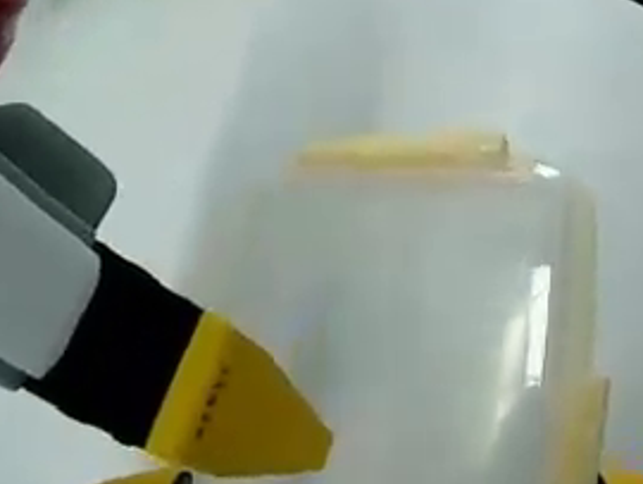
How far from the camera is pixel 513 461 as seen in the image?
16.0 centimetres

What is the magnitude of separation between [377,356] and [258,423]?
12.2cm

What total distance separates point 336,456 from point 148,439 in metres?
0.138

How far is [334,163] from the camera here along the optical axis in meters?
0.241

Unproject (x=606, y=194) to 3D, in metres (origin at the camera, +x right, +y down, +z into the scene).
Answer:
(0.112, -0.019, 0.177)

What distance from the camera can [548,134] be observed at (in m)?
0.197

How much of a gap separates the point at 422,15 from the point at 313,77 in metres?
0.069

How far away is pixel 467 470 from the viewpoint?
16.6 centimetres

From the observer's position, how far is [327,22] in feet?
0.930

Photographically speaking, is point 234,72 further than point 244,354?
Yes

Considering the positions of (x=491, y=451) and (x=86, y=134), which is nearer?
(x=491, y=451)

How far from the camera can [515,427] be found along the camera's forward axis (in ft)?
0.538

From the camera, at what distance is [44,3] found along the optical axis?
23.43 inches

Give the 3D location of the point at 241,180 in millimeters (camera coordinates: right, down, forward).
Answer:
(-43, -32, 266)

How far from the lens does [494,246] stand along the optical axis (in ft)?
0.628

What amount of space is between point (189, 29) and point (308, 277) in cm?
23.7

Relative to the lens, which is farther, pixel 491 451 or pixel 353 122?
pixel 353 122
